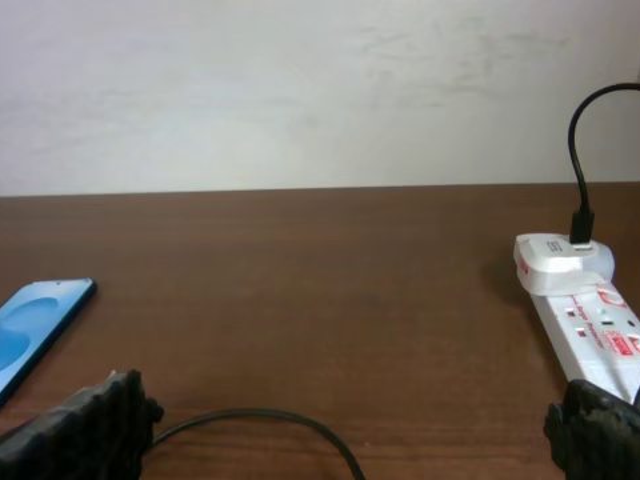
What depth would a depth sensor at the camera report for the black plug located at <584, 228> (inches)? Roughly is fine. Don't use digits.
thirteen inches
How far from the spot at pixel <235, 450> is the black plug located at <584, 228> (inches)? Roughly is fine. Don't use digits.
twelve inches
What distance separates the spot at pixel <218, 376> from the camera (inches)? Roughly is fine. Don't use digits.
thirteen inches
